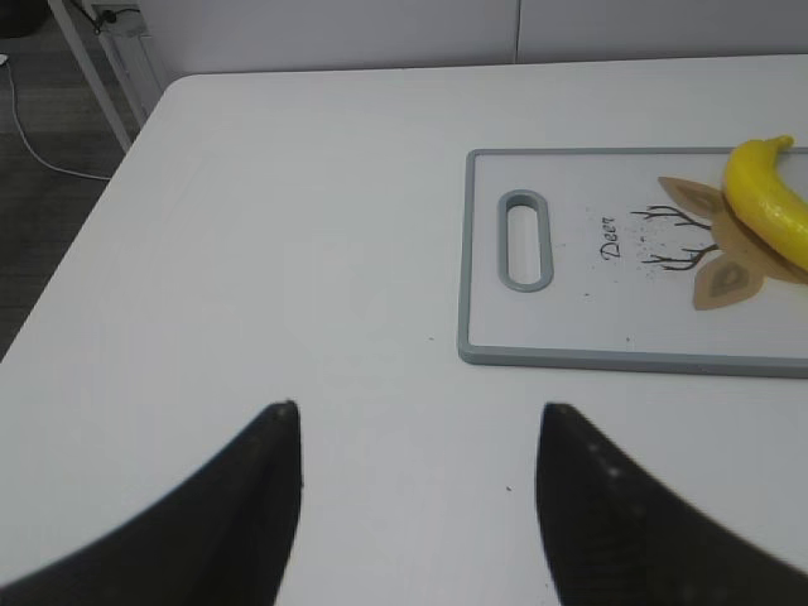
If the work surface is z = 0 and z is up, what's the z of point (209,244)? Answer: 0.0 in
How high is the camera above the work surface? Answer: 13.7 in
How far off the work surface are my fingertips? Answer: 9.3 in
